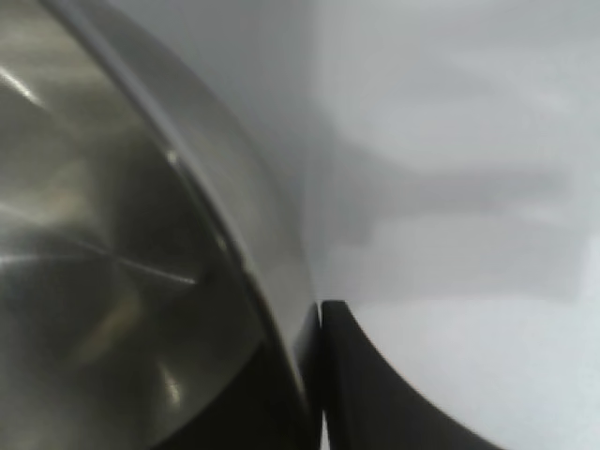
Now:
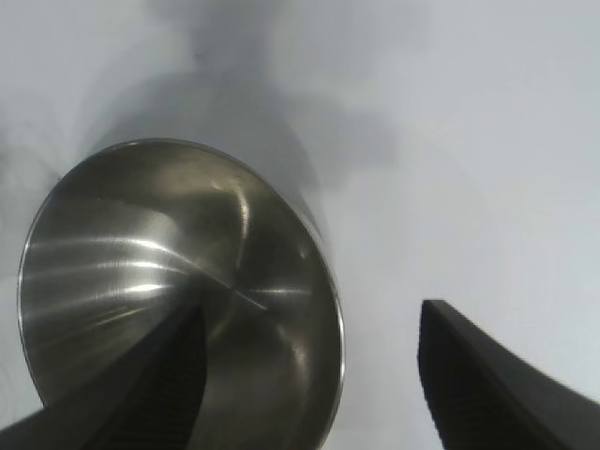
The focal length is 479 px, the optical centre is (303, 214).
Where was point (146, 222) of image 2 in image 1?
out of view
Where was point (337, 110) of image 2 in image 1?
out of view
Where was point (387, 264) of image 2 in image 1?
[451, 172]
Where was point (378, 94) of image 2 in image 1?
out of view
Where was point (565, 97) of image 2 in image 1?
out of view
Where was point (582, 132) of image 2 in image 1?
out of view
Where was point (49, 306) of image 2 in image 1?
out of view
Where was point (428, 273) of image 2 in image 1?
[562, 184]
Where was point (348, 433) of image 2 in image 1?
out of view
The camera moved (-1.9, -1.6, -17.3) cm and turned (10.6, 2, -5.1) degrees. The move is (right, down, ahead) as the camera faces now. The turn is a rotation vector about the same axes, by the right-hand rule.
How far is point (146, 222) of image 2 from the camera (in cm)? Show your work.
Same point in image 1: out of view, so can't triangulate
Estimated depth ≈ 30.6 cm
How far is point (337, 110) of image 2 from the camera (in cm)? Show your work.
Same point in image 1: out of view, so can't triangulate
Estimated depth ≈ 29.9 cm
